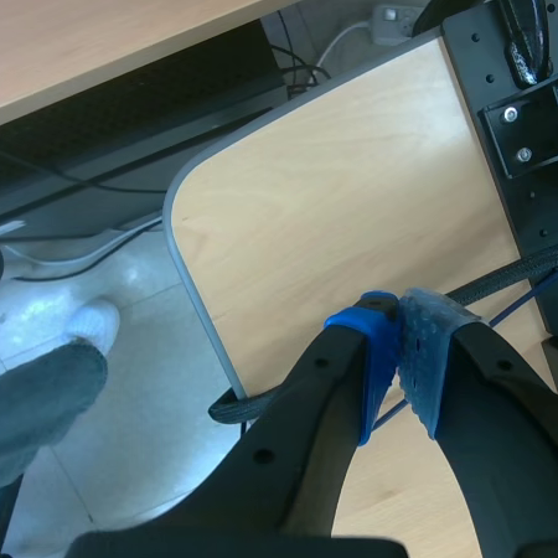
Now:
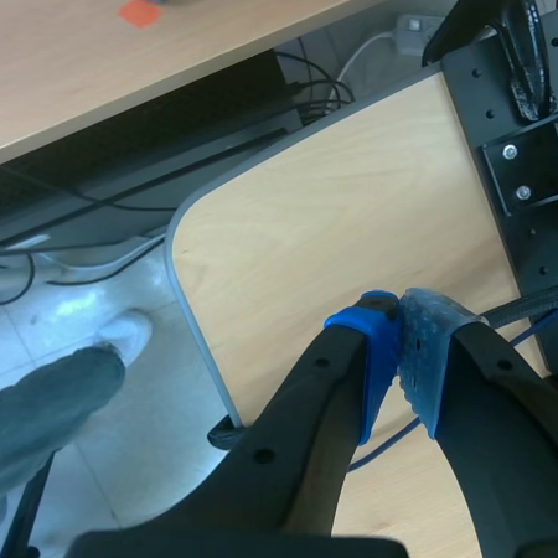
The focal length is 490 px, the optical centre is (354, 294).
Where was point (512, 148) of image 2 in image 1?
[513, 110]
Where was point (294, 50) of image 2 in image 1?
[270, 38]
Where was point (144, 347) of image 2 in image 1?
[121, 343]
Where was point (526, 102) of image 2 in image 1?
[525, 66]
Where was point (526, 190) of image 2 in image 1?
[527, 152]
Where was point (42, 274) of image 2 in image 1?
[11, 269]
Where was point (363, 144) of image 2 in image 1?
[365, 108]
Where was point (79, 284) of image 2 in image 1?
[51, 280]
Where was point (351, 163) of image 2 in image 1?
[353, 127]
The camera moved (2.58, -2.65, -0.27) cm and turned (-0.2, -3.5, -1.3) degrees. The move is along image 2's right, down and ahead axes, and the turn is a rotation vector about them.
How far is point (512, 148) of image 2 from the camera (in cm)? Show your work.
In image 1: (513, 110)
Lens distortion: small
Without the rotation = (513, 110) rotated by (0.2, 3.5, 1.3) degrees = (551, 108)
Parallax in y = 108 − 148 = -40 px
Pixels from centre = 108 − 294 = -186 px
Depth = (focal length × move down − pixels from centre × move ahead) / parallax = (490 × (-2.65) − (-186) × (-0.27)) / (-40) = (-1298.5 − 50.22) / (-40) = -1348.72 / (-40) = 33.7 cm
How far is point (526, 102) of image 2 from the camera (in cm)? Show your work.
In image 1: (525, 66)
Lens distortion: small
Without the rotation = (525, 66) rotated by (0.2, 3.5, 1.3) degrees = (565, 63)
Parallax in x = 565 − 526 = 39 px
Pixels from centre = 565 − 354 = 211 px
Depth = (focal length × move right − pixels from centre × move ahead) / parallax = (490 × 2.58 − 211 × (-0.27)) / 39 = (1264.2 − (-56.97)) / 39 = 1321.17 / 39 = 33.9 cm
